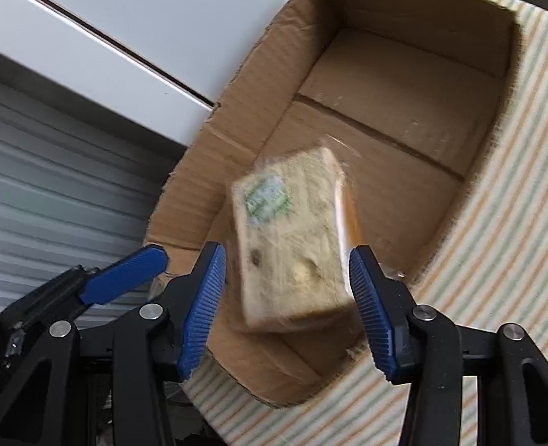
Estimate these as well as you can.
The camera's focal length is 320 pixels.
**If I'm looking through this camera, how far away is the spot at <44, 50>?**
13.9 centimetres.

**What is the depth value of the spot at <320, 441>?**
19.3 centimetres.

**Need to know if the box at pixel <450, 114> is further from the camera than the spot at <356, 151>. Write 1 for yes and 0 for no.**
0

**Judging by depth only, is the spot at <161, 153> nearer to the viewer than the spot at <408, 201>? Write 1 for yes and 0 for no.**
0

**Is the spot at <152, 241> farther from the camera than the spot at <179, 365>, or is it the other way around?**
The spot at <152, 241>.

